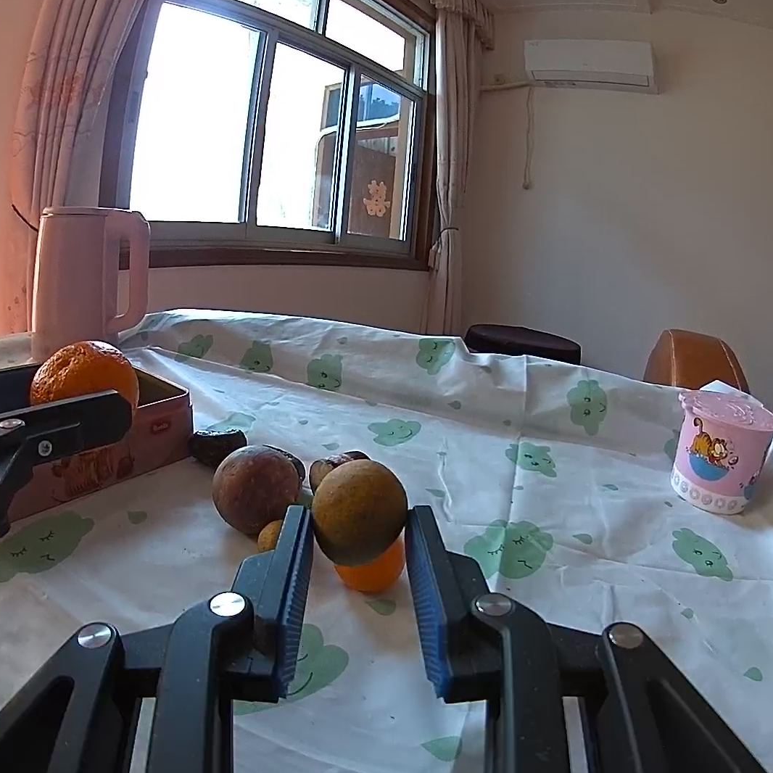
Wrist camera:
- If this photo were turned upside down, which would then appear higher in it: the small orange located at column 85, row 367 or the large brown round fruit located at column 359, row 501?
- The large brown round fruit.
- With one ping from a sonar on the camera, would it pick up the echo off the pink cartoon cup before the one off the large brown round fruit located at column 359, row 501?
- No.
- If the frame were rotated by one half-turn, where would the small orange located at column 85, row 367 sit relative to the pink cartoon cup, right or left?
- Right.
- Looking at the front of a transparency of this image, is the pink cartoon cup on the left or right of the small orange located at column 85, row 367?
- Right.
